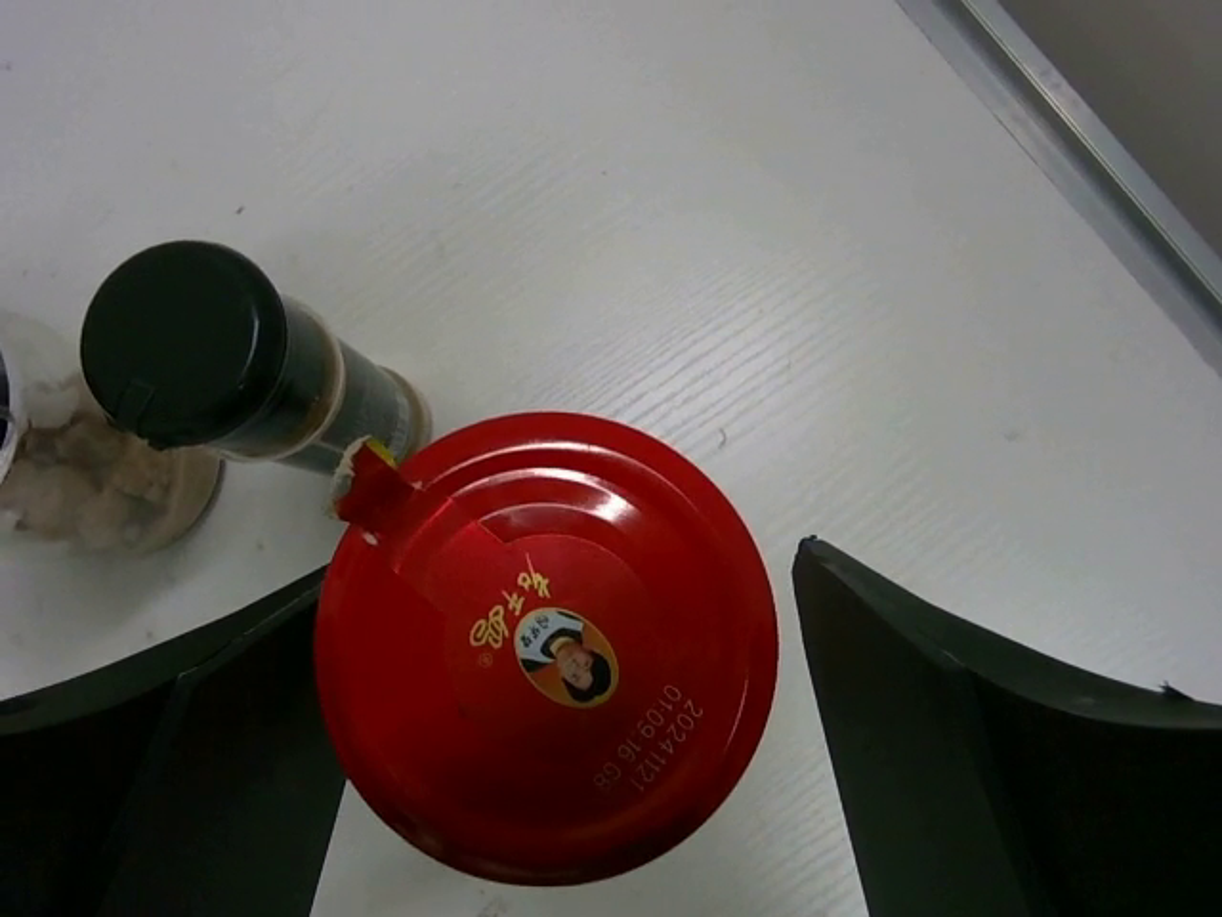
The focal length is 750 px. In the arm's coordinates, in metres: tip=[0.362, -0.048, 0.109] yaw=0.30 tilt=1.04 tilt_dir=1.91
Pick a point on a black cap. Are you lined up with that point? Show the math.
Black cap: pixel (184, 335)
Spot straight below the gripper: (589, 562)
Error right in the image ≈ -0.077 m
Error up in the image ≈ 0.044 m
Image right, in the arm's axes = (cos(yaw), sin(yaw)) = (cos(0.30), sin(0.30)) = (0.955, 0.296)
Image up, in the arm's axes = (-sin(yaw), cos(yaw)) = (-0.296, 0.955)
Move = error right * image right + error up * image up = -0.077 * (0.955, 0.296) + 0.044 * (-0.296, 0.955) = (-0.087, 0.019) m
Goal = tip + move = (0.362, -0.048) + (-0.087, 0.019) = (0.275, -0.029) m
Length of the move = sqrt((-0.087)^2 + 0.019^2) = 0.089 m
Lined up (within 0.02 m)? 0.089 >= 0.02, so no
